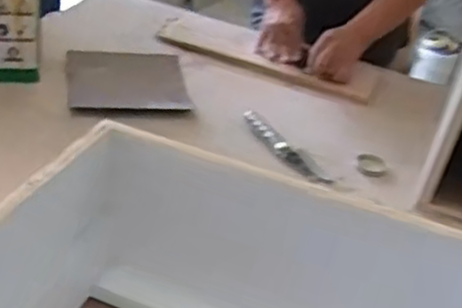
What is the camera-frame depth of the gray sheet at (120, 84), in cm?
141.3
